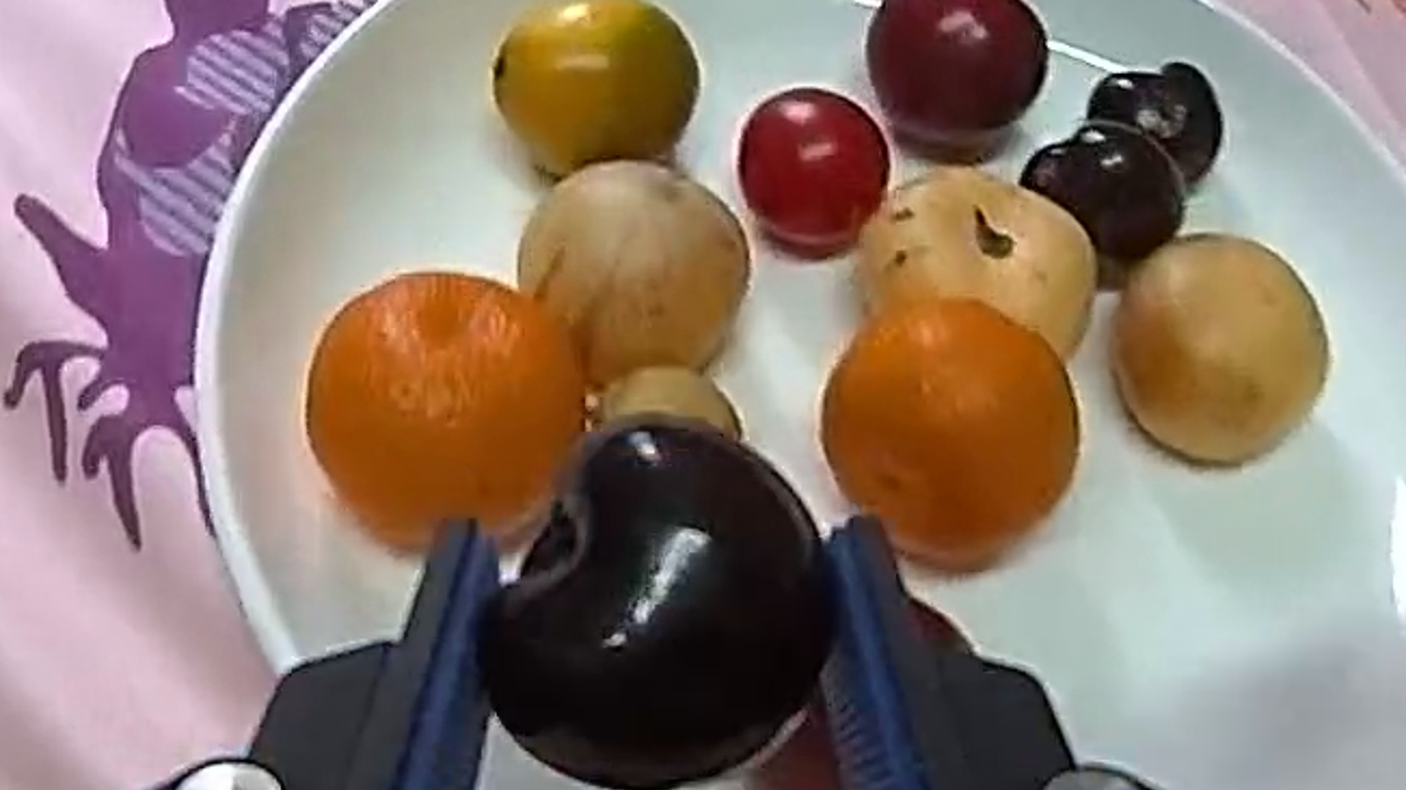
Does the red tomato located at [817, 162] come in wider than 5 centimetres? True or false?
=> False
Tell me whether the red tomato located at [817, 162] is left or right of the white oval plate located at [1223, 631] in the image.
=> left
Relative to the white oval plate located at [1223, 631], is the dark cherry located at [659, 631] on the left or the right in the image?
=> left
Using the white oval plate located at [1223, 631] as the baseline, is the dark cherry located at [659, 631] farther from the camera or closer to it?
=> closer
